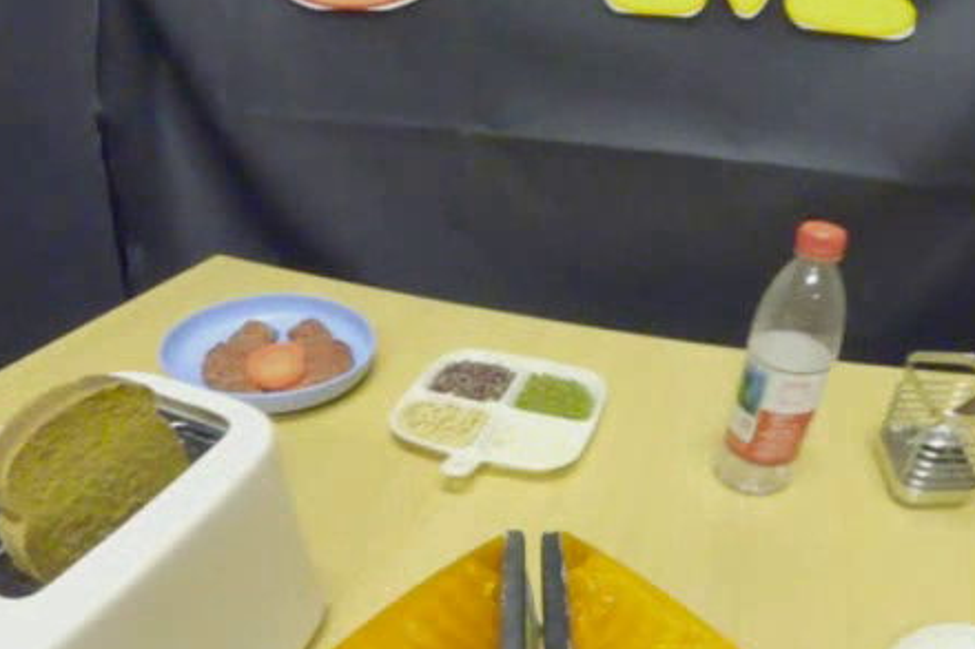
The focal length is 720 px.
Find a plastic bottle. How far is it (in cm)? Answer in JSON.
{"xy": [785, 364], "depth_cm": 45.7}
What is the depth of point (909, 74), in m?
0.728
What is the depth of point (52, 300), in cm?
82.5
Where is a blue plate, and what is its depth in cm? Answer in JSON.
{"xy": [269, 351], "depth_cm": 59.7}
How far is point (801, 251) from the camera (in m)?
0.448
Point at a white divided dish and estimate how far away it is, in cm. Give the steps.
Location: (501, 410)
Edge pixels: (397, 414), (601, 414)
Span in pixels = 601 - 397 = 204 px
Real span ≈ 16.6 cm
Distance = focal length * real span / span in pixels = 720 * 16.6 / 204 = 58.6 cm
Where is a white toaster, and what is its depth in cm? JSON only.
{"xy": [125, 601], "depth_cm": 16.9}
